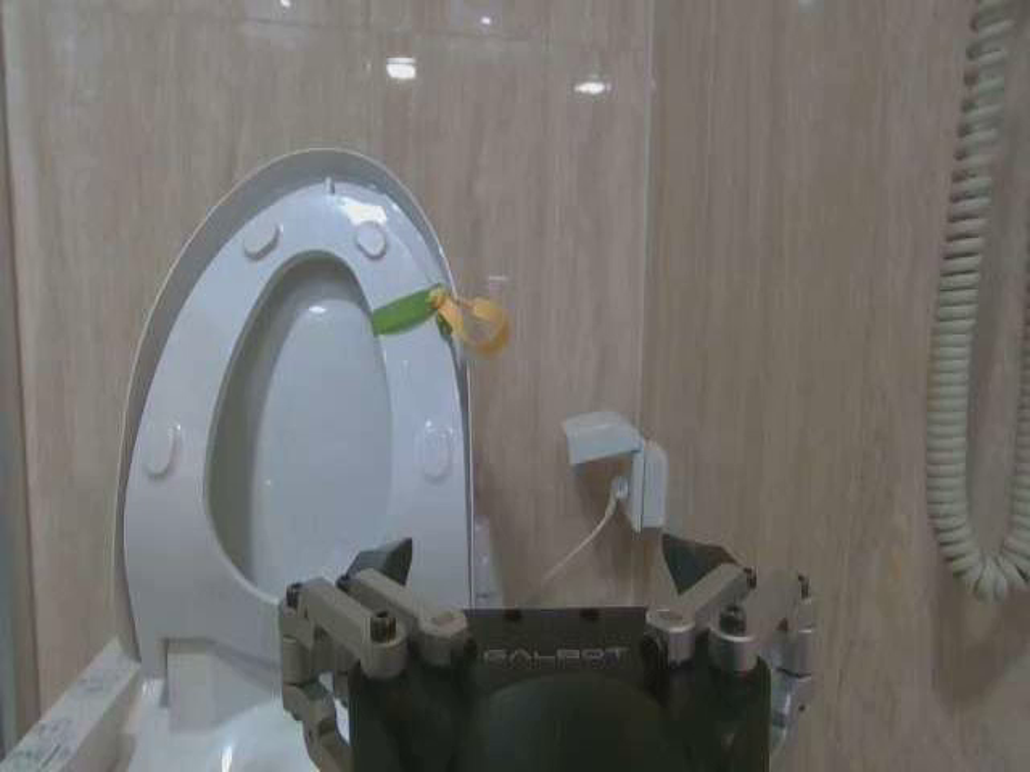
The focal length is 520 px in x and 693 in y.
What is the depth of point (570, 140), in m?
0.953
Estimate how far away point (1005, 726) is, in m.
0.300
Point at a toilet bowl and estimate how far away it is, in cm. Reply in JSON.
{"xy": [298, 438], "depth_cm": 65.6}
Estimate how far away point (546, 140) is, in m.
0.950
